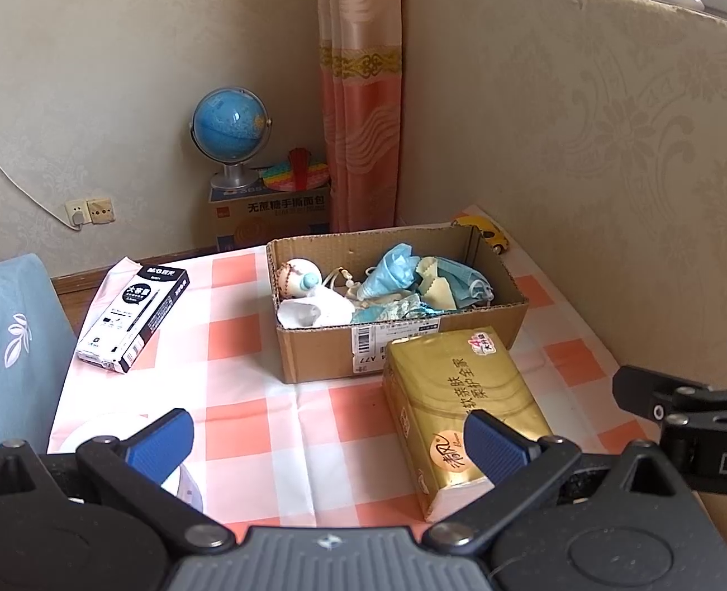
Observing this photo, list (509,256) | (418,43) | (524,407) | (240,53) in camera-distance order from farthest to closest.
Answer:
(240,53)
(418,43)
(509,256)
(524,407)

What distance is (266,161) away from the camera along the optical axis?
124.6cm

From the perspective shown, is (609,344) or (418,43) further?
(418,43)

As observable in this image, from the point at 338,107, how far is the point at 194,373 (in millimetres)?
690

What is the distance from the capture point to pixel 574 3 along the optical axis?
331mm

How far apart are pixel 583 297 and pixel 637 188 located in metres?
0.154

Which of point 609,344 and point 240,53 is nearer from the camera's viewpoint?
point 609,344

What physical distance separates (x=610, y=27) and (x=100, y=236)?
1.463 m

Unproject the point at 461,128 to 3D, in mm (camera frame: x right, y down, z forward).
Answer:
(170, -283, 657)

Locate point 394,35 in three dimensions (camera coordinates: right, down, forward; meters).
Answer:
(0.075, -0.548, 0.757)

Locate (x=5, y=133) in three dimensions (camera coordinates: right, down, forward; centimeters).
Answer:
(-110.0, -53.3, 86.5)

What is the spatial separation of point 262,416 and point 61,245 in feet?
4.282

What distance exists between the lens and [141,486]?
0.228 ft

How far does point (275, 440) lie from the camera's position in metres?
0.317

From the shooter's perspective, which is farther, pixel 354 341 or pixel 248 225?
pixel 248 225

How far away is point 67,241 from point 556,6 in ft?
4.904

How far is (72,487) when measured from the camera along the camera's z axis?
75 millimetres

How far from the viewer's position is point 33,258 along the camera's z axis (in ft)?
2.197

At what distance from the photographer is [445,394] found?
284 millimetres

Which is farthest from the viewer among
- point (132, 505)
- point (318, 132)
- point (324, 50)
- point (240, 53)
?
point (318, 132)

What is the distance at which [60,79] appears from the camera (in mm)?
858

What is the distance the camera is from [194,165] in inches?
46.49

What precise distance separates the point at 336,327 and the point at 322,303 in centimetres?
2.6
